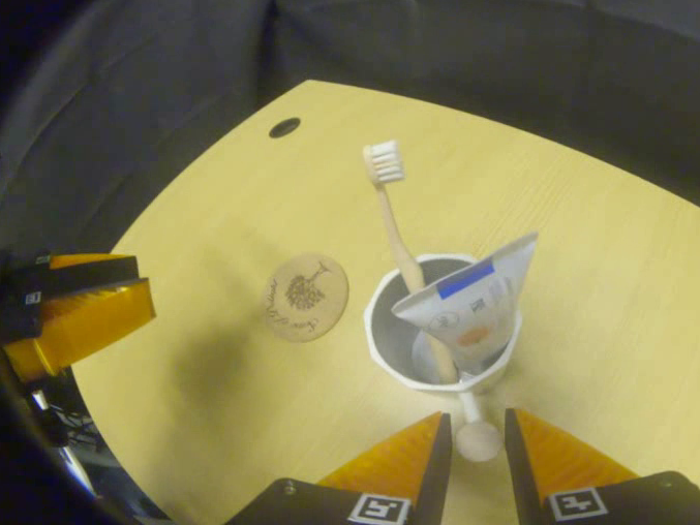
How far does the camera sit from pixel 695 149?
0.20 m

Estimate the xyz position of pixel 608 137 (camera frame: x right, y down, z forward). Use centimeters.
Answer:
(32.0, -19.5, 30.6)

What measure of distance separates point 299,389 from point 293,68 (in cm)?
85.5

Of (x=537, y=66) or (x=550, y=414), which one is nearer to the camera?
(x=550, y=414)

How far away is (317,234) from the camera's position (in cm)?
34.3

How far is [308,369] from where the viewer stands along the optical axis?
10.61 inches

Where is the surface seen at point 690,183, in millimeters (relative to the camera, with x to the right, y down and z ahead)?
(413, -122, 239)

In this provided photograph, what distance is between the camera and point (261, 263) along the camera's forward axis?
0.35 m

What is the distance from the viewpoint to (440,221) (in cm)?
30.0

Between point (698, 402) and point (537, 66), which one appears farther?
point (537, 66)

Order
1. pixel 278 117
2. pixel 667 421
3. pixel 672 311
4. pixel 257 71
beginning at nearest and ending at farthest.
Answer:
pixel 667 421
pixel 672 311
pixel 278 117
pixel 257 71

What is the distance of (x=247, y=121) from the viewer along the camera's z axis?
1.845ft

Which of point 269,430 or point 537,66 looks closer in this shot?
point 269,430

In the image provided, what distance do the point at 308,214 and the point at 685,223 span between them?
1.324 feet

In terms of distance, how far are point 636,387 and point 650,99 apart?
362 mm

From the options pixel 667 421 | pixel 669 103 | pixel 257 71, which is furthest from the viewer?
pixel 257 71

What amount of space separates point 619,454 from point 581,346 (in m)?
0.10

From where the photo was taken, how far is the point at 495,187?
302 millimetres

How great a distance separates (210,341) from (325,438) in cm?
16.9

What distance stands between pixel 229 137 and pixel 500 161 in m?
0.48

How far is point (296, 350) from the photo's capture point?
0.28 m

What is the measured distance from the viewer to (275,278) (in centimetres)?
33.1

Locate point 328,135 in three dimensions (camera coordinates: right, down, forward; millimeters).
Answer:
(-42, -197, 439)
